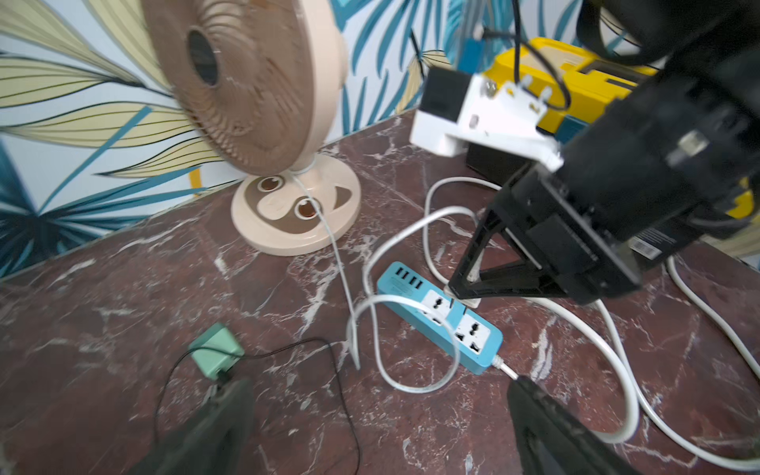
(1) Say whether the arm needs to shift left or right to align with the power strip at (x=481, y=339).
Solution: right
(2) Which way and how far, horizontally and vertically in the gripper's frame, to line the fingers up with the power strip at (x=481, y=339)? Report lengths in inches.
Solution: 4.7 right / 5.9 down
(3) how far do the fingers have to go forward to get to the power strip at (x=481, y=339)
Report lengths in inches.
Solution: 6.4
